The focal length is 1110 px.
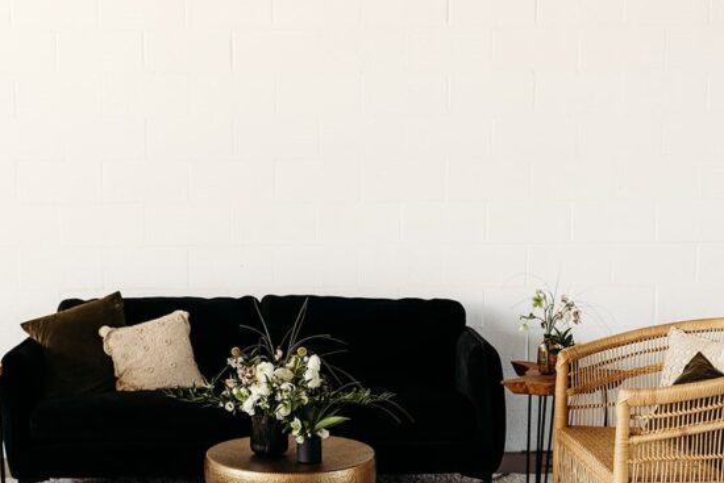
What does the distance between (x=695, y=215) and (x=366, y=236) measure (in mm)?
1674

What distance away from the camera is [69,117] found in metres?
5.52

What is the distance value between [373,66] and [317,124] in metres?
0.40

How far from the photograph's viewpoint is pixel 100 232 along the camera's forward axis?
220 inches

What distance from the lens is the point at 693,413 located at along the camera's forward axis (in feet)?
12.0

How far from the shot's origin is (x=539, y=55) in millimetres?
5710

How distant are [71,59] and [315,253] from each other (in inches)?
61.5

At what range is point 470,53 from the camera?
5.68 meters

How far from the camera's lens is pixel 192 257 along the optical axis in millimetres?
5641

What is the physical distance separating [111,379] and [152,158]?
122cm

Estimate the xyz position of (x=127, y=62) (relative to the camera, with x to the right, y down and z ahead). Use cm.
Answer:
(-118, -90, 554)

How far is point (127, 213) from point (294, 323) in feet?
3.44

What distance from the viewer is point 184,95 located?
5580 mm

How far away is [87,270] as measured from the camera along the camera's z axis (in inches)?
220

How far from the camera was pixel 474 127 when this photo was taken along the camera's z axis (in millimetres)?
5705

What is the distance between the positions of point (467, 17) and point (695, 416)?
2617mm

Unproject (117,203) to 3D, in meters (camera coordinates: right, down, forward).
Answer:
(-1.24, -0.20, 5.58)

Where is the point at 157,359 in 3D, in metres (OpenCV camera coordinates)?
(-0.93, 0.54, 4.97)
